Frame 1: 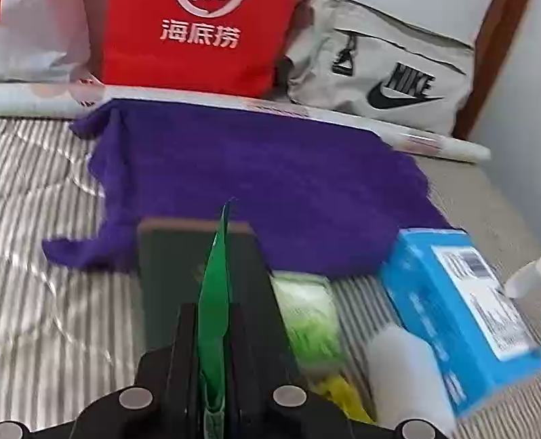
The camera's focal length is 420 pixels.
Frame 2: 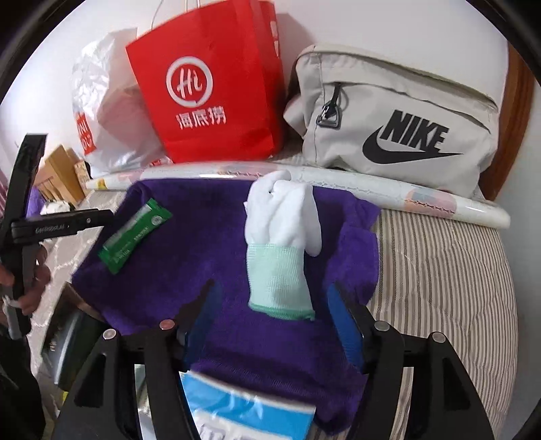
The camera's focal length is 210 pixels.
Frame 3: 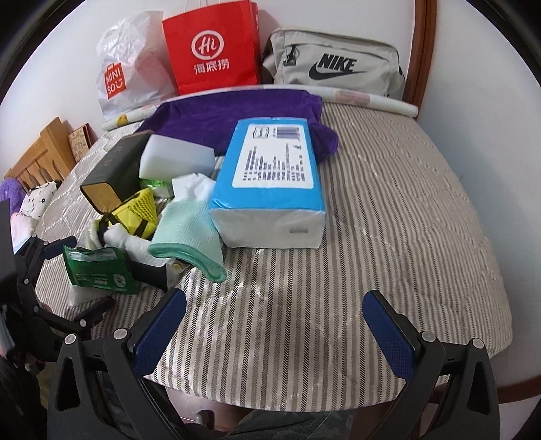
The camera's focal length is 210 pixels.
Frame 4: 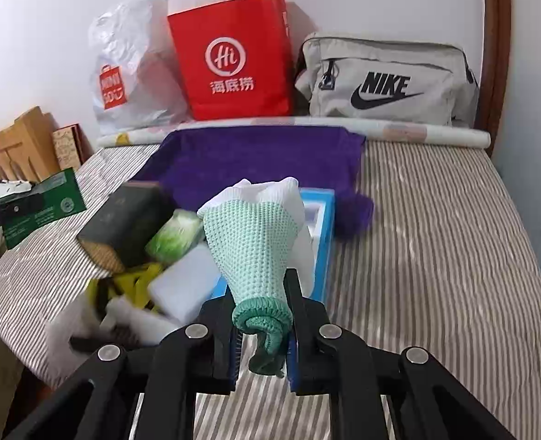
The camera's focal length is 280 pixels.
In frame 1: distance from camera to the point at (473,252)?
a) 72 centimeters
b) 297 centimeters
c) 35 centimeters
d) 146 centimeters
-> c
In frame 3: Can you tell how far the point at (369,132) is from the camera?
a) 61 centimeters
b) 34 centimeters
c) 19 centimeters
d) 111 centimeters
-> b
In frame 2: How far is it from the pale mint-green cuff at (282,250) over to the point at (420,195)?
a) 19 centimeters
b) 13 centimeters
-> a
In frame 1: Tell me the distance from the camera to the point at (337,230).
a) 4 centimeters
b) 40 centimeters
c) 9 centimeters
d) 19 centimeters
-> b
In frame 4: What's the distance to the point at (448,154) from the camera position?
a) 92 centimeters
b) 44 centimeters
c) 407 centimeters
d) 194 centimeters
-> b
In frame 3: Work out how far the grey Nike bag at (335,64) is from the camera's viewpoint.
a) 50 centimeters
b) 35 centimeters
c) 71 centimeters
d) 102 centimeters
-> b
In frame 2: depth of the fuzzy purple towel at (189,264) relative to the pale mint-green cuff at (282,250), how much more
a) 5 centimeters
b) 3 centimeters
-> a
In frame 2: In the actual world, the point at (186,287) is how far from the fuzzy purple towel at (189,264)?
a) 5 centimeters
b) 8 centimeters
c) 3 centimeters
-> c
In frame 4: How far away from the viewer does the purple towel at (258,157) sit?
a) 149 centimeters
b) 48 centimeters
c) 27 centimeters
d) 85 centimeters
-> b
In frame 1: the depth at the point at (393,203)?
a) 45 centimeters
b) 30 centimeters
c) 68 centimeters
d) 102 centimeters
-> a
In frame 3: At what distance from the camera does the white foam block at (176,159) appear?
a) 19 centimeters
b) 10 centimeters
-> a
